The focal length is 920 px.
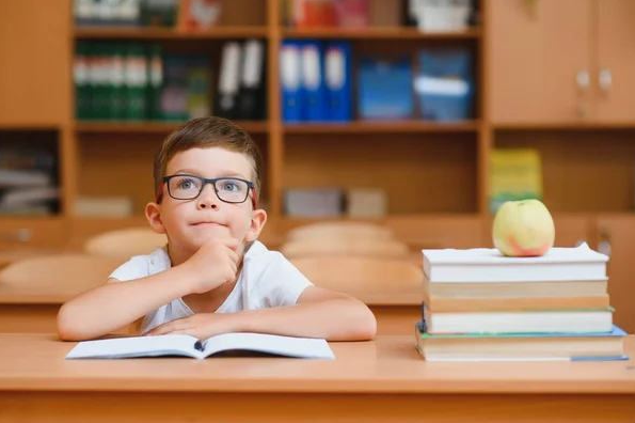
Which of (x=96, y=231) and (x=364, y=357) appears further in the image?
(x=96, y=231)

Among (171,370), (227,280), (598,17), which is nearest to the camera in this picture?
(171,370)

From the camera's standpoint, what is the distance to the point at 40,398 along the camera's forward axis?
4.21ft

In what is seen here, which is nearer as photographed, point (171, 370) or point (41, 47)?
point (171, 370)

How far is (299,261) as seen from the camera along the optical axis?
106 inches

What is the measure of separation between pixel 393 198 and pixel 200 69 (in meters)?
1.24

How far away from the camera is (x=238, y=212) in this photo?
5.54 ft

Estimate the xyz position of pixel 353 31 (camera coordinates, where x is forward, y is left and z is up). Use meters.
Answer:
(4.54, -0.18, 0.89)

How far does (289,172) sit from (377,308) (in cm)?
270

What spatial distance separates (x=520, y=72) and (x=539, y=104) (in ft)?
0.61

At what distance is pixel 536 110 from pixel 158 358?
11.6 feet

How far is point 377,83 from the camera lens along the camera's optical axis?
4699mm

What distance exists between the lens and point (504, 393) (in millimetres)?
1254

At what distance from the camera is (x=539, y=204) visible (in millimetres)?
1406

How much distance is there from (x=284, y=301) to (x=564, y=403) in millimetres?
684

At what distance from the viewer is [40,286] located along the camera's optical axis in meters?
2.53

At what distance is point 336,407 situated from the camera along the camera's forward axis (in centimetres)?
127

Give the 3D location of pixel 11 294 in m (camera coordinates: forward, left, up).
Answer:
(2.38, 0.79, -0.21)

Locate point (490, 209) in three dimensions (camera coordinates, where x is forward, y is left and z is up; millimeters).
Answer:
(4594, -864, 8)

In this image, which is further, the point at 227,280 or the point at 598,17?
the point at 598,17

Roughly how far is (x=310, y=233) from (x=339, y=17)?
4.21 ft

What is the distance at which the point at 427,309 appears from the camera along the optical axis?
136cm

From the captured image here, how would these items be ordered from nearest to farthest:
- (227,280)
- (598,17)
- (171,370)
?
(171,370)
(227,280)
(598,17)
